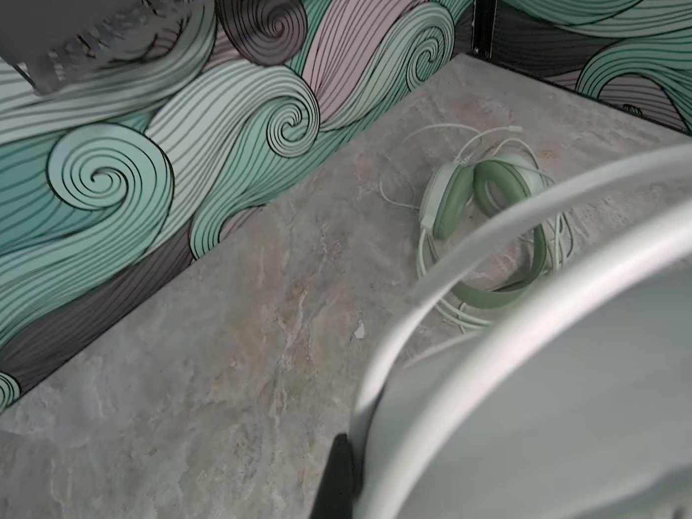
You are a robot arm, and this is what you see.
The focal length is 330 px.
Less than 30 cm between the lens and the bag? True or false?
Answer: No bag in view, so I can't say.
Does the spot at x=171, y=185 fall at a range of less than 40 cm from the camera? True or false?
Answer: false
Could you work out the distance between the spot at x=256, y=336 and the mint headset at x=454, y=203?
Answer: Best guess: 33.8 cm.
